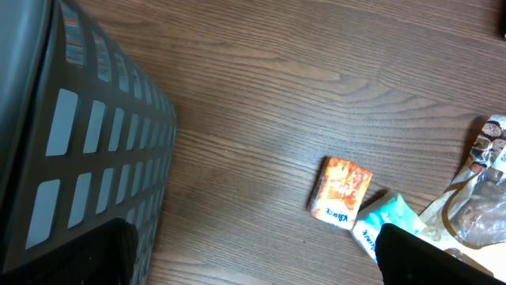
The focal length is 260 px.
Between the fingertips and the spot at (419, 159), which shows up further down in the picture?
The fingertips.
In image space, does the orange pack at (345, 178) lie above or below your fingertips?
Above.
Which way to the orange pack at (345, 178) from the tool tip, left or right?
Right.
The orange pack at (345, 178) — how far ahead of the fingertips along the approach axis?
7.3 in.
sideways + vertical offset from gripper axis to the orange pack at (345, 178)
Right 4.3 in / down 3.9 in.
